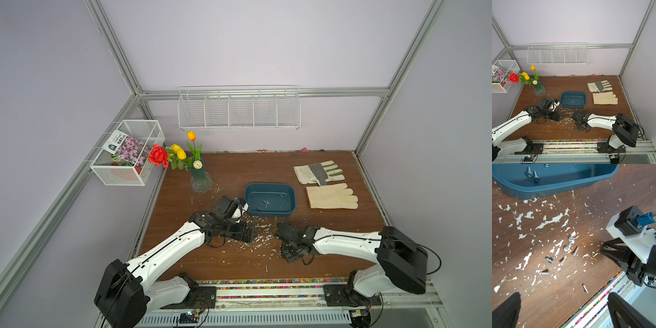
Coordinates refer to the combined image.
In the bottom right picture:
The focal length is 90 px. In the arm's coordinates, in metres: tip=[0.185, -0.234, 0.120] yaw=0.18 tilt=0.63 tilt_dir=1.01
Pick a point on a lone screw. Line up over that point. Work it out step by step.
Lone screw: at (585, 288)
Where the gripper would land: (540, 270)
Offset right in the picture: about 0.115 m
Offset up in the picture: about -0.059 m
Picture right, in the arm's axes = (cos(yaw), sin(yaw)) = (cos(0.18), sin(0.18)) = (0.984, 0.179)
Picture up, in the arm's axes = (-sin(yaw), cos(yaw)) = (-0.179, 0.984)
Move = offset right * picture right + offset up * picture up = 0.115 * (0.984, 0.179) + (-0.059) * (-0.179, 0.984) = (0.124, -0.037) m
Target = tip + move = (0.185, -0.234) + (0.124, -0.037) = (0.309, -0.271) m
Length of the move = sqrt(0.124^2 + (-0.037)^2) = 0.129 m
Already lined up (within 0.02 m)? 0.129 >= 0.02, so no
